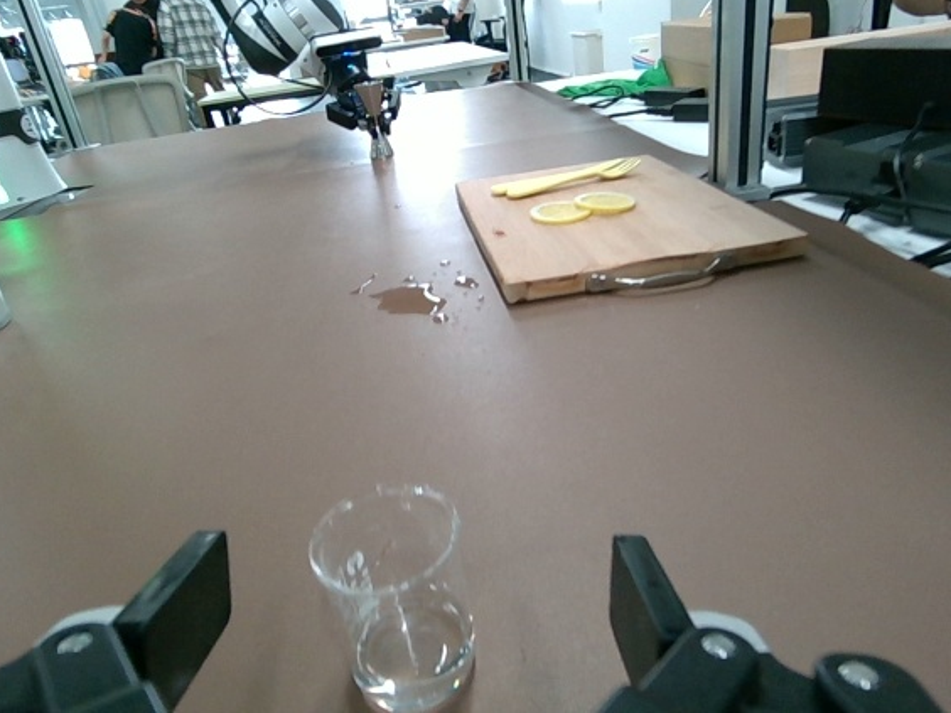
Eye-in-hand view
Going 5 cm along the direction the fingers point: short of the cup at <385, 560> still? yes
quick check: the cup at <385, 560> left or right of the tool tip left
how far is the cup at <385, 560> off the gripper line vertically in the hand cam
Use centimeters. Digits only. Count up as positive. -5
